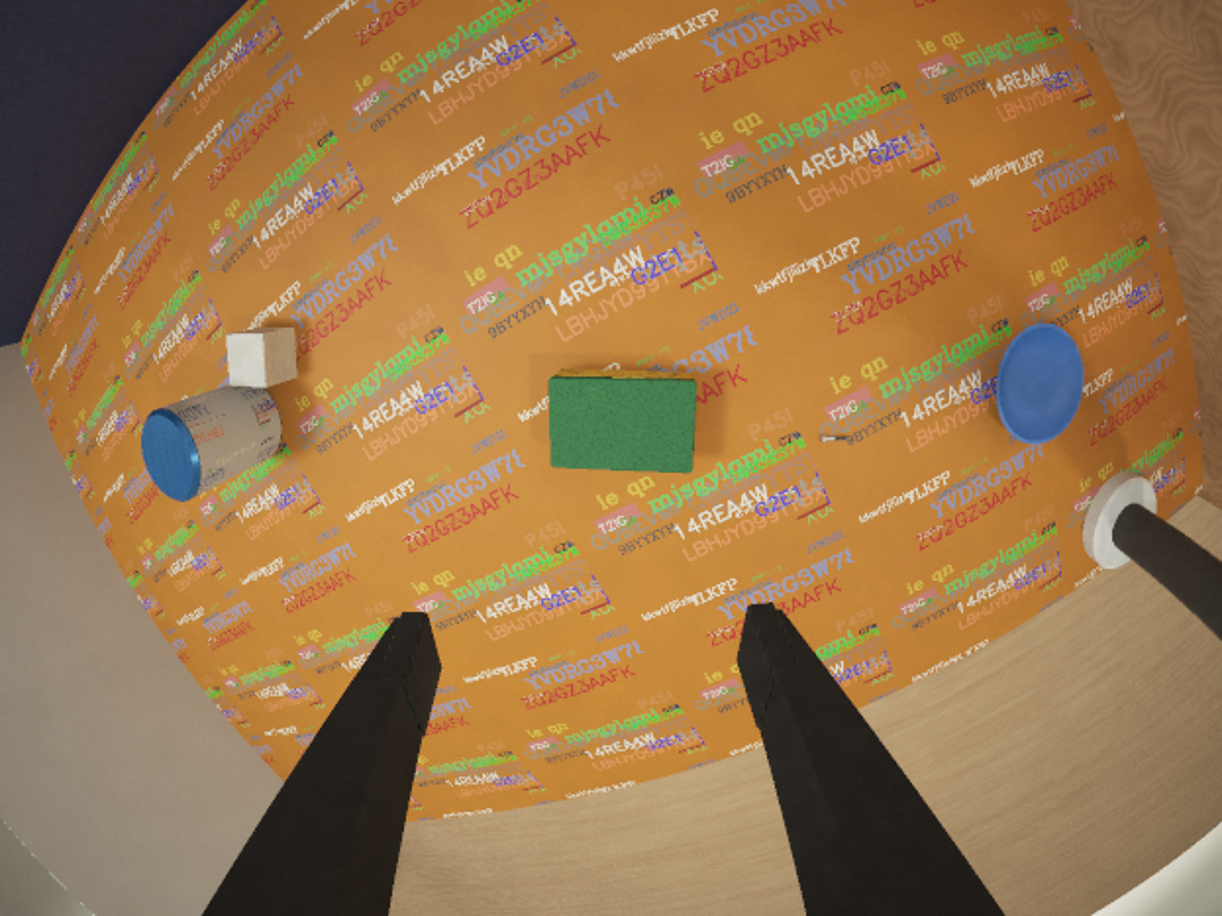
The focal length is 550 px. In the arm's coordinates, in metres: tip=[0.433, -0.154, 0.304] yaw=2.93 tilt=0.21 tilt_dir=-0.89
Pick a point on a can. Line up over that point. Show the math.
Can: at (208, 440)
Going straight down, the gripper lands at: (643, 407)
Offset right in the image ≈ -0.307 m
Offset up in the image ≈ -0.012 m
Image right, in the arm's axes = (cos(yaw), sin(yaw)) = (cos(2.93), sin(2.93)) = (-0.978, 0.210)
Image up, in the arm's axes = (-sin(yaw), cos(yaw)) = (-0.210, -0.978)
Move = offset right * image right + offset up * image up = -0.307 * (-0.978, 0.210) + (-0.012) * (-0.210, -0.978) = (0.303, -0.053) m
New position = tip + move = (0.433, -0.154) + (0.303, -0.053) = (0.736, -0.207) m
Length of the move = sqrt(0.303^2 + (-0.053)^2) = 0.308 m
Lined up before the move (within 0.02 m)? 0.308 >= 0.02, so no
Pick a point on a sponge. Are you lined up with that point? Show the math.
Sponge: at (622, 420)
Going straight down, the gripper lands at: (643, 407)
Offset right in the image ≈ -0.012 m
Offset up in the image ≈ -0.009 m
Image right, in the arm's axes = (cos(yaw), sin(yaw)) = (cos(2.93), sin(2.93)) = (-0.978, 0.210)
Image up, in the arm's axes = (-sin(yaw), cos(yaw)) = (-0.210, -0.978)
Move = offset right * image right + offset up * image up = -0.012 * (-0.978, 0.210) + (-0.009) * (-0.210, -0.978) = (0.014, 0.006) m
New position = tip + move = (0.433, -0.154) + (0.014, 0.006) = (0.447, -0.148) m
Length of the move = sqrt(0.014^2 + 0.006^2) = 0.015 m
Lined up (within 0.02 m)? 0.015 < 0.02, so yes
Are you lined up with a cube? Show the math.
Cube: at (261, 356)
Going straight down, the gripper lands at: (643, 407)
Offset right in the image ≈ -0.284 m
Offset up in the image ≈ 0.040 m
Image right, in the arm's axes = (cos(yaw), sin(yaw)) = (cos(2.93), sin(2.93)) = (-0.978, 0.210)
Image up, in the arm's axes = (-sin(yaw), cos(yaw)) = (-0.210, -0.978)
Move = offset right * image right + offset up * image up = -0.284 * (-0.978, 0.210) + 0.040 * (-0.210, -0.978) = (0.269, -0.099) m
New position = tip + move = (0.433, -0.154) + (0.269, -0.099) = (0.702, -0.253) m
Length of the move = sqrt(0.269^2 + (-0.099)^2) = 0.287 m
Lined up (within 0.02 m)? 0.287 >= 0.02, so no
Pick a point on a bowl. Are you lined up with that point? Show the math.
Bowl: at (1040, 383)
Going straight down, the gripper lands at: (643, 407)
Offset right in the image ≈ 0.310 m
Offset up in the image ≈ 0.024 m
Image right, in the arm's axes = (cos(yaw), sin(yaw)) = (cos(2.93), sin(2.93)) = (-0.978, 0.210)
Image up, in the arm's axes = (-sin(yaw), cos(yaw)) = (-0.210, -0.978)
Move = offset right * image right + offset up * image up = 0.310 * (-0.978, 0.210) + 0.024 * (-0.210, -0.978) = (-0.308, 0.042) m
New position = tip + move = (0.433, -0.154) + (-0.308, 0.042) = (0.125, -0.112) m
Length of the move = sqrt((-0.308)^2 + 0.042^2) = 0.311 m
Lined up (within 0.02 m)? 0.311 >= 0.02, so no
